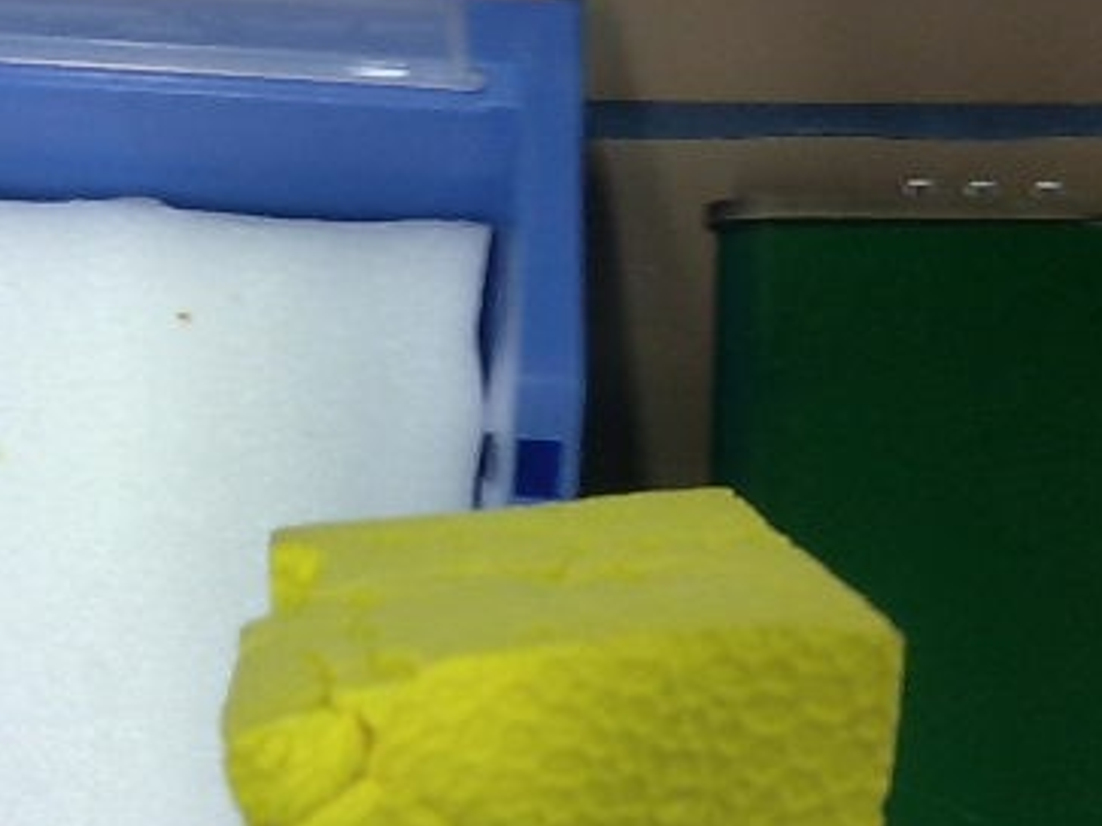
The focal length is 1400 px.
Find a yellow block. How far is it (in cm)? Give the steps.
Pixel: (560, 754)
Edge pixels: (244, 810), (881, 810)
Size in the image = 881 - 244 = 637 px
Actual size ≈ 5.9 cm
Distance = focal length · actual size / size in the image = 1400 · 5.9 / 637 = 13.0 cm
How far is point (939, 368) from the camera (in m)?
0.32
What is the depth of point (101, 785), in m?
0.35
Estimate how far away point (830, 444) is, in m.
0.32
